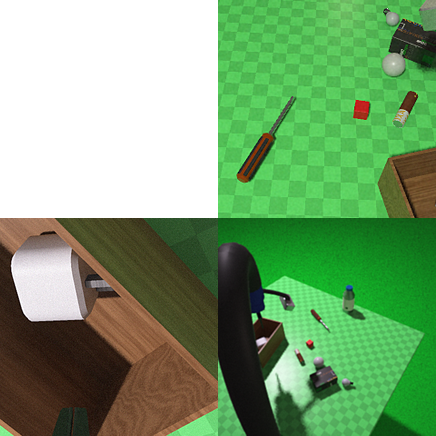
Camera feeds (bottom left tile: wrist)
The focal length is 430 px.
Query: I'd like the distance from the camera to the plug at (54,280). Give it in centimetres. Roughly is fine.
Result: 22 cm
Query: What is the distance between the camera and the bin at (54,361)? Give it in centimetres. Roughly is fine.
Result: 28 cm
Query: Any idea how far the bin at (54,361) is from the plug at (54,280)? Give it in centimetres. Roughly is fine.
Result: 8 cm
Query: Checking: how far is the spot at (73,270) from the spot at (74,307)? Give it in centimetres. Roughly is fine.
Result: 2 cm
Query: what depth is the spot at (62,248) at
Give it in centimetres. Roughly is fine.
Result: 21 cm
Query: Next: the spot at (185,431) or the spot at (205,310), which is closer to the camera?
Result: the spot at (205,310)
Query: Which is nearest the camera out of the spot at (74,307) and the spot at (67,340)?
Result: the spot at (74,307)
